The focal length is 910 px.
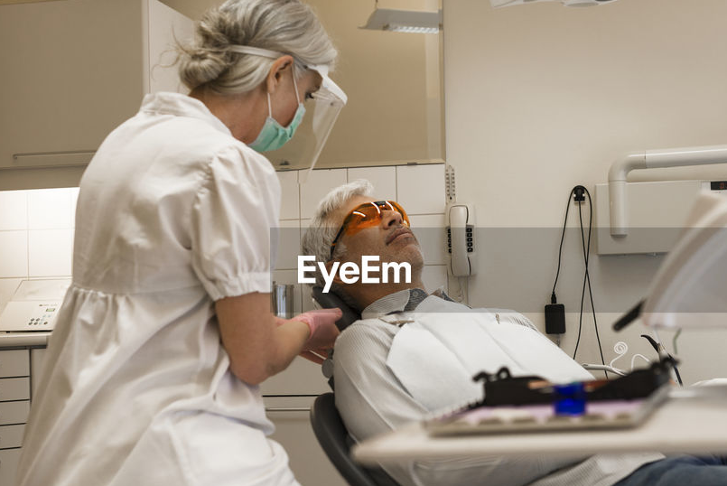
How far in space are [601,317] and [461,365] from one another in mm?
1550

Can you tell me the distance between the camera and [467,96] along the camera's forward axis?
3276 mm

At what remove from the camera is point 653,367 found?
892mm

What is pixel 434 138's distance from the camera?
3.28m

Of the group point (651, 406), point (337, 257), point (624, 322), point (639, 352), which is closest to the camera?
point (651, 406)

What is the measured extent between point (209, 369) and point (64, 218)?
94.4 inches

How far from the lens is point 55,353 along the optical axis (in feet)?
4.64

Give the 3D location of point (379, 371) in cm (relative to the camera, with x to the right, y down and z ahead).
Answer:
(3, 23, 159)

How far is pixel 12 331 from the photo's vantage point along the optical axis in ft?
10.9

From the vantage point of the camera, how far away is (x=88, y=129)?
3.21 m

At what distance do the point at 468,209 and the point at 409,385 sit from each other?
1.65 m

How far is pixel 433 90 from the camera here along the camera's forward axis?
3289mm

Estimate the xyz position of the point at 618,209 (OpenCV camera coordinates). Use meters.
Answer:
(0.86, -0.11, 3.00)

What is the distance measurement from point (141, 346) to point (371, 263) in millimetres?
854

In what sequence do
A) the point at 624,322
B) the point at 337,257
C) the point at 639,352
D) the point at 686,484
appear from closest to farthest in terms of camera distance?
the point at 624,322 → the point at 686,484 → the point at 337,257 → the point at 639,352

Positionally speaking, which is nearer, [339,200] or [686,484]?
[686,484]

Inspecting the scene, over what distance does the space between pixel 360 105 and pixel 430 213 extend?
1.58 ft

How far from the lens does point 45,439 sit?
1334mm

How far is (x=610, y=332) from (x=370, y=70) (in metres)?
1.28

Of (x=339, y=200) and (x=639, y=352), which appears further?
(x=639, y=352)

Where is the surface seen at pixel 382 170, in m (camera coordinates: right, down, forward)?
(0.07, -0.26, 3.31)

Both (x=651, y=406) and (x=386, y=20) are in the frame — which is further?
(x=386, y=20)

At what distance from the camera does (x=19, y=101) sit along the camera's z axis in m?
3.27
